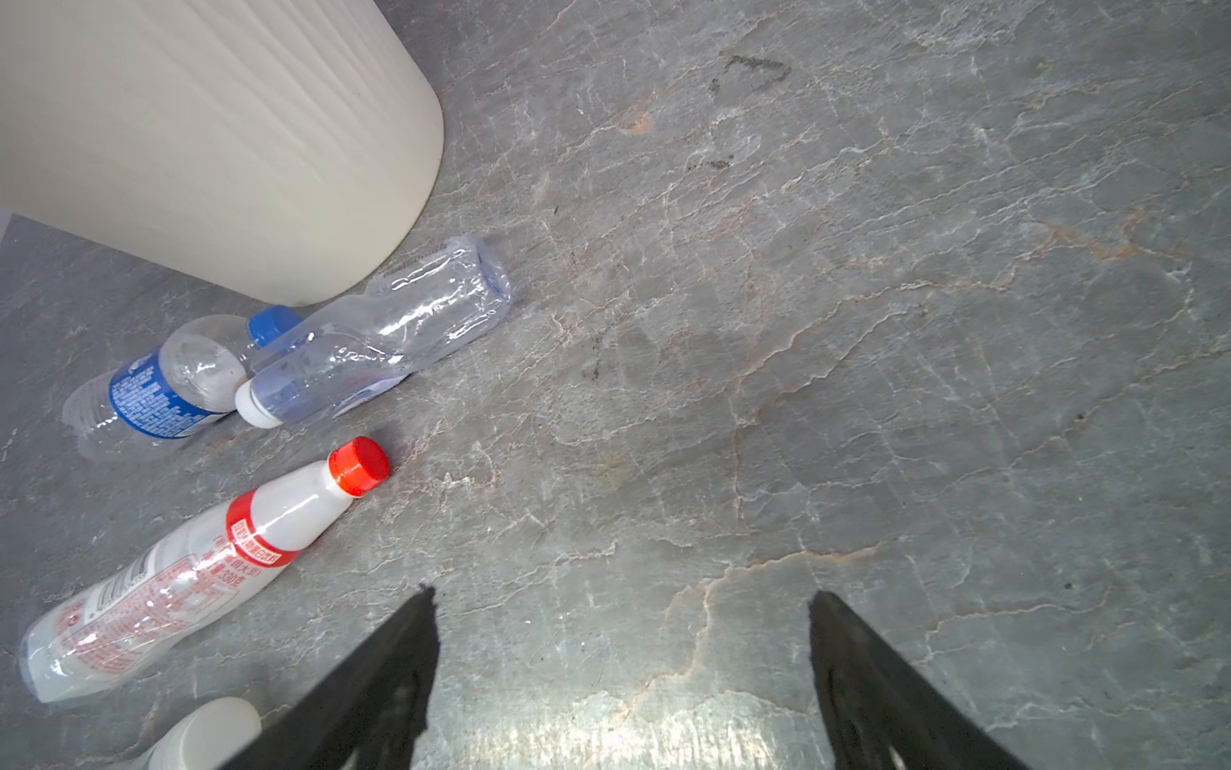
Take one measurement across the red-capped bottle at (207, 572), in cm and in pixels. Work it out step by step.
Actual size ≈ 5.4 cm
Edges: (178, 527), (232, 610)
Size in the image = √((232 − 178)² + (610 − 527)²) = 99 px
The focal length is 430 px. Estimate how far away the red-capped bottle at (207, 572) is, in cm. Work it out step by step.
Distance from the camera = focal length × actual size / size in the image = 430 × 5.4 / 99 = 23.5 cm
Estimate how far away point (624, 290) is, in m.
0.262
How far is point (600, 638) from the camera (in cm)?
21.5
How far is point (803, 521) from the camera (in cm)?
20.3
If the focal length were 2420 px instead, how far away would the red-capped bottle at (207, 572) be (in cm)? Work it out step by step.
Distance from the camera = focal length × actual size / size in the image = 2420 × 5.4 / 99 = 132.0 cm
